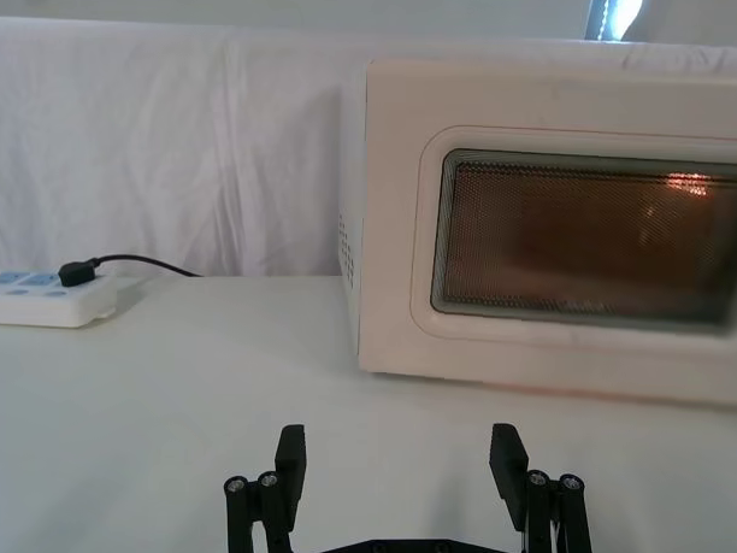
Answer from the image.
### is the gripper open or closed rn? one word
Open

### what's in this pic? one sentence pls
A robot gripper's view of a white tabletop with a microwave on the right and a power strip with a cord plugged in on the left.

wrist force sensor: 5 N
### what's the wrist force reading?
5 N

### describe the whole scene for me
A white microwave sits on the right side of a white tabletop, with a white power strip and a black plug at the left. White fabric hangs behind them. Two black gripper fingers reach in from the bottom edge, spread apart with nothing between them.

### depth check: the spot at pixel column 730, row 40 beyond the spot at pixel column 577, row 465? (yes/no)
yes

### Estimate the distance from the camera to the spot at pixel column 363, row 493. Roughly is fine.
291 mm

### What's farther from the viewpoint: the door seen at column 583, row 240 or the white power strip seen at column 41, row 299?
the white power strip

